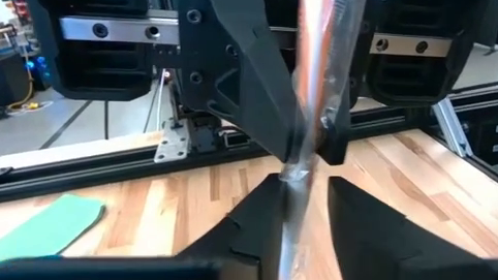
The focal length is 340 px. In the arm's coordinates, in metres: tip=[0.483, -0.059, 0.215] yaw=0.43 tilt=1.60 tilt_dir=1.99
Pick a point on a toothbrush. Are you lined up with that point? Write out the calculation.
Toothbrush: pixel (319, 34)
Spot straight below the gripper: (306, 188)
Error right in the picture ≈ 0.006 m
Error up in the picture ≈ -0.006 m, after correcting for the viewing angle (in raw pixels, the point is above the landing spot)
Picture right, in the arm's axes = (cos(yaw), sin(yaw)) = (cos(0.43), sin(0.43)) = (0.909, 0.417)
Picture up, in the arm's axes = (-sin(yaw), cos(yaw)) = (-0.417, 0.909)
Move = error right × picture right + error up × picture up = 0.006 × (0.909, 0.417) + (-0.006) × (-0.417, 0.909) = (0.008, -0.003) m
Goal = tip + move = (0.483, -0.059) + (0.008, -0.003) = (0.491, -0.062) m
Length of the move = √(0.008² + (-0.003)²) = 0.009 m
Lined up (within 0.02 m)? 0.009 < 0.02, so yes
